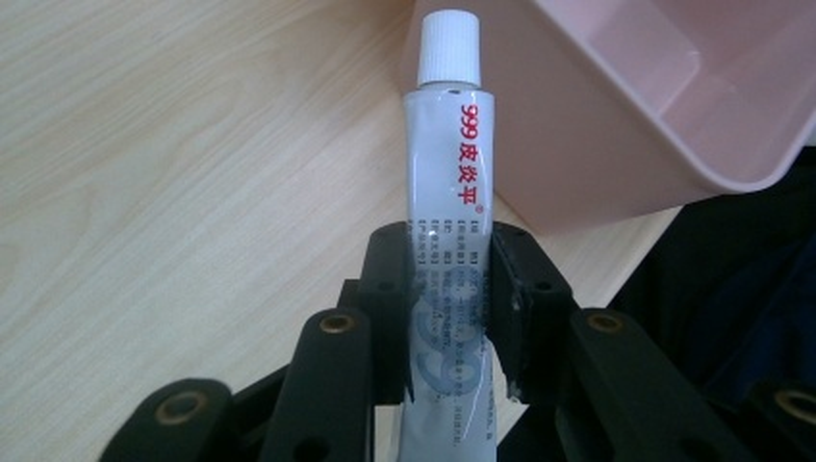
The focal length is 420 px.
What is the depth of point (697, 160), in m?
0.14
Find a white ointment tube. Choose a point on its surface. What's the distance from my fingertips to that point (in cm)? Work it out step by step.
Where the fingertips would meet: at (443, 258), depth ≈ 11.4 cm
White ointment tube: at (443, 183), depth ≈ 9.7 cm
Ahead = object depth − fingertip depth = 9.7 − 11.4 = -1.7 cm
Right of the fingertips ≈ -0.1 cm
Down from the fingertips ≈ -1.8 cm
Distance = √(ahead² + right² + down²) = √((-1.7)² + (-0.1)² + (-1.8)²) = 2.5 cm
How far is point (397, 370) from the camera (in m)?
0.08
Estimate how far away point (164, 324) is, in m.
0.21
